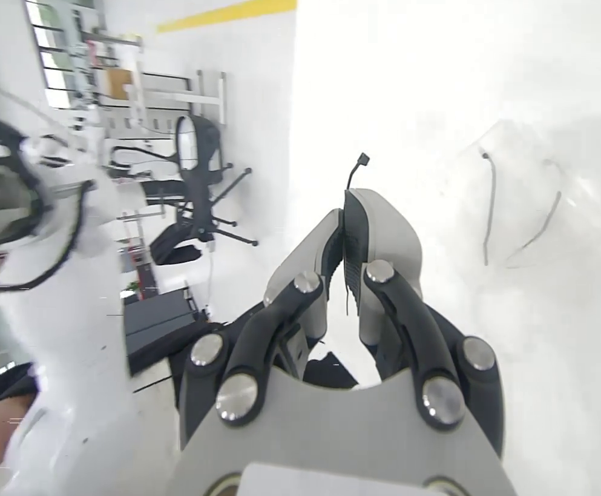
From the lens, the point at (383, 149) is about 28 cm away.
The range from the camera to the point at (37, 94) is 481 cm.
The point at (365, 300) sits 9 cm from the camera.
The picture puts the point at (453, 351) at a depth of 7 cm.
Along the camera's viewing axis, the point at (152, 327) is 459 cm out.
Between the point at (133, 143) and the point at (471, 292), the one lying at greater depth is the point at (133, 143).
Measured in 3D, the distance from the point at (365, 300) to the point at (453, 351) is 3 cm.
